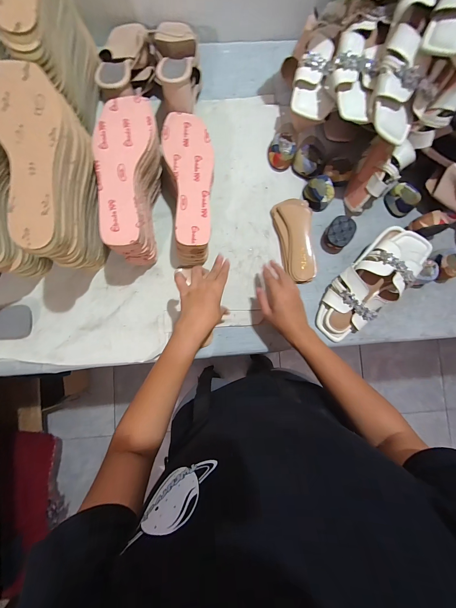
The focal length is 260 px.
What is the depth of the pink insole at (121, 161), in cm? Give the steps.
Endpoints: (121, 96), (134, 242)
True size ≈ 22.0 cm
Size in the image = √((134 - 121)² + (242 - 96)²) = 147 px
Distance = focal length · true size / size in the image = 260 · 22.0 / 147 = 38.9 cm
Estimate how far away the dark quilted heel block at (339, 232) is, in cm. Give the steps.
Endpoints: (352, 218), (324, 250)
True size ≈ 8.6 cm
Size in the image = √((352 - 324)² + (250 - 218)²) = 43 px
Distance = focal length · true size / size in the image = 260 · 8.6 / 43 = 52.0 cm
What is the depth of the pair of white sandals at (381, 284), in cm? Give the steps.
Endpoints: (322, 333), (421, 236)
True size ≈ 26.7 cm
Size in the image = √((421 - 322)² + (333 - 236)²) = 139 px
Distance = focal length · true size / size in the image = 260 · 26.7 / 139 = 49.9 cm
